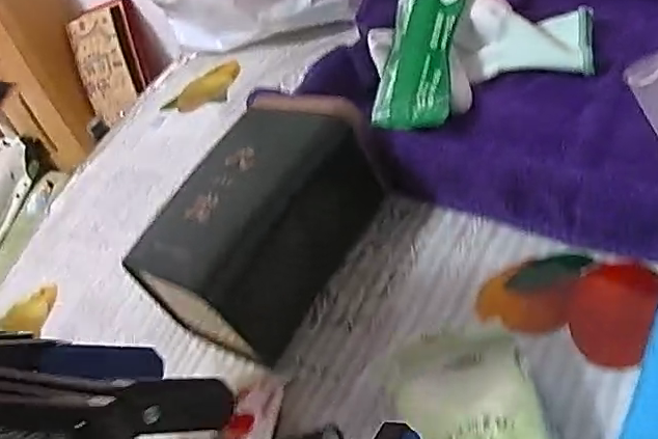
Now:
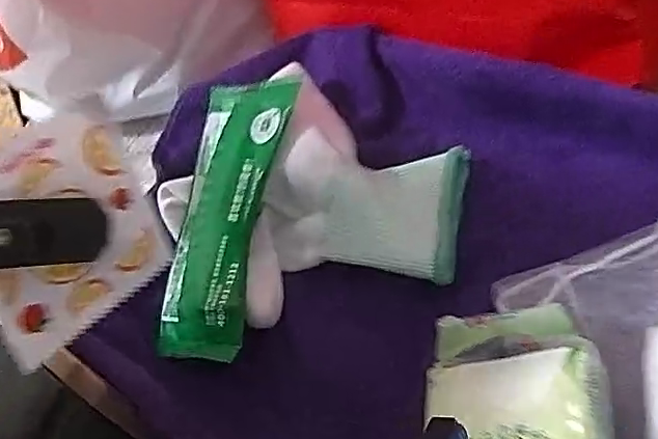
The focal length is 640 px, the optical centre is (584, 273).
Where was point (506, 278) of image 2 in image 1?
[631, 64]
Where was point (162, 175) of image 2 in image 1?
[367, 31]
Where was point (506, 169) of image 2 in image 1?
[616, 23]
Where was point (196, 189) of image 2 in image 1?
[398, 36]
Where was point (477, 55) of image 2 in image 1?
out of view
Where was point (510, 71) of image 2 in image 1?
out of view
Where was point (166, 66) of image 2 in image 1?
out of view
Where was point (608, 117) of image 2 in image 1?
out of view
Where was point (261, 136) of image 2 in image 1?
out of view
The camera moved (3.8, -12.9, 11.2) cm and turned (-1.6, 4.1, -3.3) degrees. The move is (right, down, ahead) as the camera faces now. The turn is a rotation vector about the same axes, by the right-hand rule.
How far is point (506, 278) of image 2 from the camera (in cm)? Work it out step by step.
Same point in image 1: (631, 64)
Lens distortion: too large to triangulate
Estimated depth ≈ 23.7 cm
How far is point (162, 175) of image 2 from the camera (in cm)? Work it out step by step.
Same point in image 1: (367, 31)
Lens distortion: too large to triangulate
Estimated depth ≈ 24.6 cm
